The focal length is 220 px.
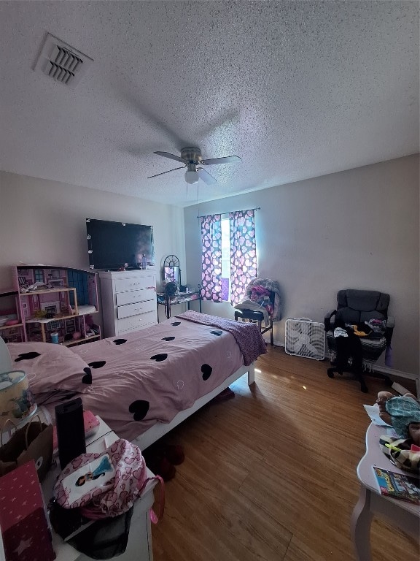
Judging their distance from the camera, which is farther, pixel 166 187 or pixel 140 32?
pixel 166 187

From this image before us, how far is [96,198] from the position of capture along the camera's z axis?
3422mm

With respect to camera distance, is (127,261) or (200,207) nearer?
(127,261)

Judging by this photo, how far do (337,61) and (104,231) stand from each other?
125 inches

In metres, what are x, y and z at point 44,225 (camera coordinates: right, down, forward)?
(-2.20, -0.73, 2.96)

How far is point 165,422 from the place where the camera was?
1.55 metres

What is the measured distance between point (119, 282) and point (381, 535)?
3392 mm

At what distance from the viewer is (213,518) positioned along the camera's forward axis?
50.0 inches

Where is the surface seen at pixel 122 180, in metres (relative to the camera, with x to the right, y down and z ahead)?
(-1.20, -1.38, 3.04)

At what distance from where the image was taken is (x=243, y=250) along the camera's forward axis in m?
3.90

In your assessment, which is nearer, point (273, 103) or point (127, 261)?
point (273, 103)

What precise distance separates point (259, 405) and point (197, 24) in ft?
9.10

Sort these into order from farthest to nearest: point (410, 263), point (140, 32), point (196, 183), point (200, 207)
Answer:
point (200, 207) > point (196, 183) > point (410, 263) > point (140, 32)

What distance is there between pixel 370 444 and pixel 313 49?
6.67 ft

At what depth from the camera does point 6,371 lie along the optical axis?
118cm

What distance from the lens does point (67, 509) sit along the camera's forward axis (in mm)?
617

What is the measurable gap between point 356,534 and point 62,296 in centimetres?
350

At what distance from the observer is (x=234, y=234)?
397 cm

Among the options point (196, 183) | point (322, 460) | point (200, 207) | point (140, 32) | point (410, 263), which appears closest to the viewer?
point (140, 32)

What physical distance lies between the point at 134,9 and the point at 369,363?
3382 mm

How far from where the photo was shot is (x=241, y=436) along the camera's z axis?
1.84 meters

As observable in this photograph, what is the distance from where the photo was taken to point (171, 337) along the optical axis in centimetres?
220

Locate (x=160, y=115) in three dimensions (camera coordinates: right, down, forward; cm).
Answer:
(-38, -128, 171)
